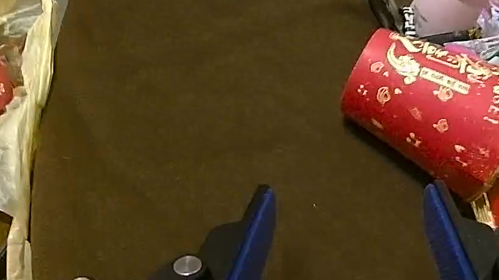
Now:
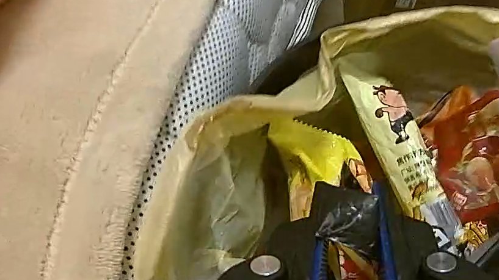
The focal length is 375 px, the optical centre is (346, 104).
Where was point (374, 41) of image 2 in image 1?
out of view
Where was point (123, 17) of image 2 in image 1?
out of view
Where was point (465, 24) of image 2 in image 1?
out of view
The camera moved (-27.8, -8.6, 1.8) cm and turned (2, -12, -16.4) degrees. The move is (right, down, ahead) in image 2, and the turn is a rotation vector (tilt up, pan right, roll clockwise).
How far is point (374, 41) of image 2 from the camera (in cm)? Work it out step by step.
Match in image 1: out of view, so can't triangulate
Depth by eye ~ 19.5 cm
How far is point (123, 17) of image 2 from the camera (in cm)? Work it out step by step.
Match in image 1: out of view, so can't triangulate
Depth by eye ~ 13.4 cm
